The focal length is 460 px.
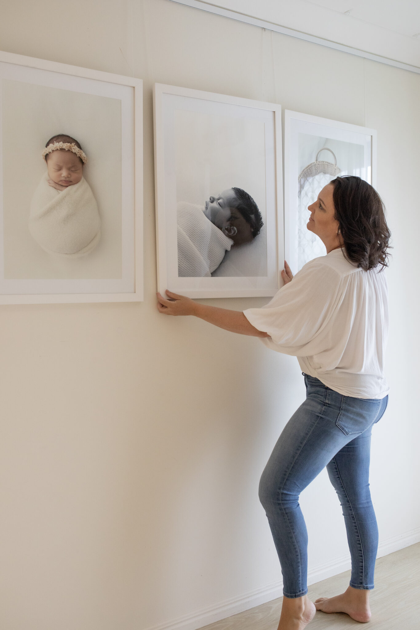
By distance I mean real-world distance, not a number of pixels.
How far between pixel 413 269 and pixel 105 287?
158 cm

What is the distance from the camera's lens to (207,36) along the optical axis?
168 centimetres

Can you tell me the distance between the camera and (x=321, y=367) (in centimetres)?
155

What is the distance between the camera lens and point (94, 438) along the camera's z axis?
152 centimetres

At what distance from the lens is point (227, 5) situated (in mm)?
1669

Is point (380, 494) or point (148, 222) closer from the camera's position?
point (148, 222)

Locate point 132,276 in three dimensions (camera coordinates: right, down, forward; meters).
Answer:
(-0.26, -0.13, 1.54)

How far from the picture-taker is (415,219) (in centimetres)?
231

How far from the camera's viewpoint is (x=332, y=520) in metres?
2.04

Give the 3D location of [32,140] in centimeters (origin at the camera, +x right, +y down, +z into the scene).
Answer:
(-53, -52, 137)

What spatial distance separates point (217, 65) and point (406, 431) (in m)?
1.87

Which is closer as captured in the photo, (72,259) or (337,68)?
(72,259)

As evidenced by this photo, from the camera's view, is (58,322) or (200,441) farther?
(200,441)

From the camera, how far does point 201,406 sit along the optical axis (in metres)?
1.72

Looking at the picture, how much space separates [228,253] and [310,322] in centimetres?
44

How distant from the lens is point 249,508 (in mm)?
1827

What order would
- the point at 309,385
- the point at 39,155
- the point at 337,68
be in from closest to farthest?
the point at 39,155 → the point at 309,385 → the point at 337,68

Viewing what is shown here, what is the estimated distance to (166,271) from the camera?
5.24 ft

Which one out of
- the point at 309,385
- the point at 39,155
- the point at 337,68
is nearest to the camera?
the point at 39,155

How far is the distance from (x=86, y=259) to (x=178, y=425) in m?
0.67

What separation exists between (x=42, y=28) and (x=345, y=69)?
4.26 ft

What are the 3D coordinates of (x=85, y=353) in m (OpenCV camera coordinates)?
(-0.41, 0.13, 1.50)

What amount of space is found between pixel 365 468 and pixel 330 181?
1.17 metres
